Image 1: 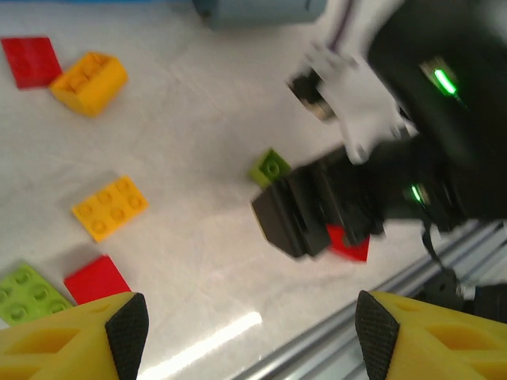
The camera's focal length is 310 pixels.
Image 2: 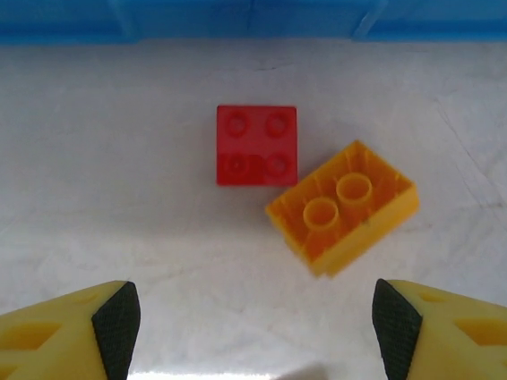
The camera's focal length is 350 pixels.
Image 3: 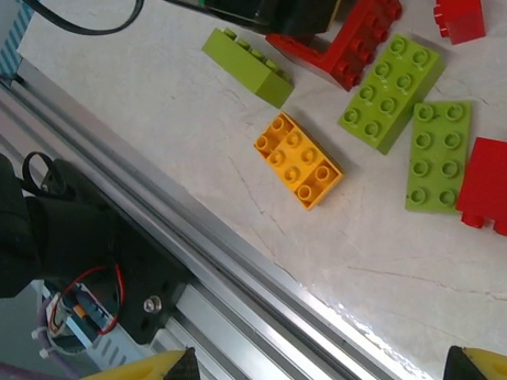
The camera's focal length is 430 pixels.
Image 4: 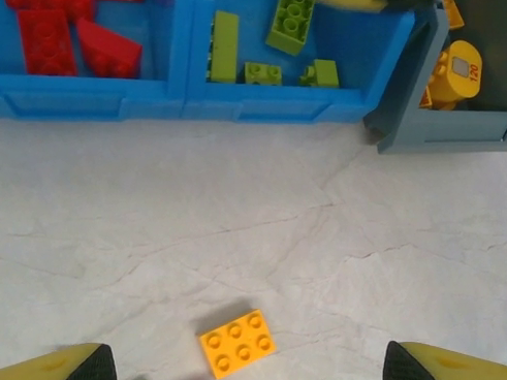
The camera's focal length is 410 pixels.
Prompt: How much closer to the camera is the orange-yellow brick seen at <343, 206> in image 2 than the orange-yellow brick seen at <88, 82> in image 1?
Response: 0.103 m.

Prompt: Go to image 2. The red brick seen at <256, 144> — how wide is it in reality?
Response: ~0.032 m.

